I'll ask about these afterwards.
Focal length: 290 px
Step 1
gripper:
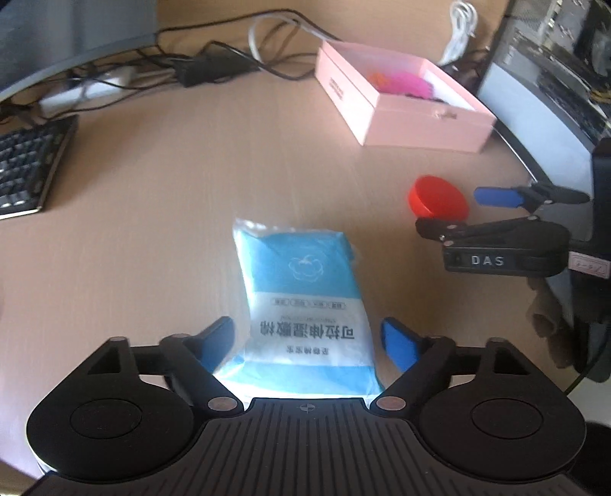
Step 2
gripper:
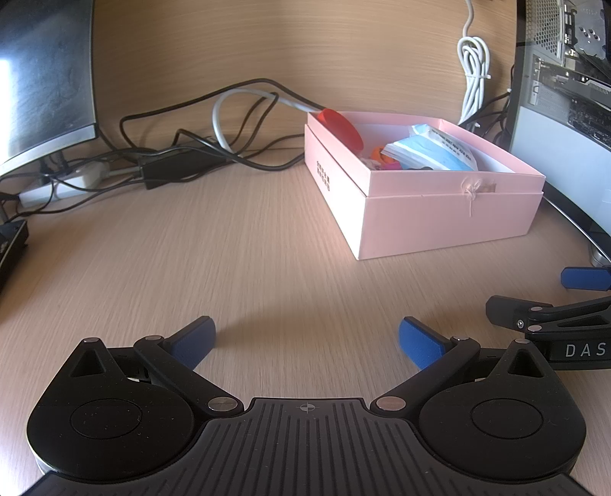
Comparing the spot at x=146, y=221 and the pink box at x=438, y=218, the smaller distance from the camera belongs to the pink box at x=438, y=218.
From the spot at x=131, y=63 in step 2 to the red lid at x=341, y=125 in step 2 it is 0.315 m.
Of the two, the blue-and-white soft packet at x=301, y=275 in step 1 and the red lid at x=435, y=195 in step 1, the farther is the red lid.
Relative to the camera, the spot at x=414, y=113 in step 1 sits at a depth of 0.270 m.
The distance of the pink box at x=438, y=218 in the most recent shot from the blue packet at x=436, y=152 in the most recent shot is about 0.069 m.
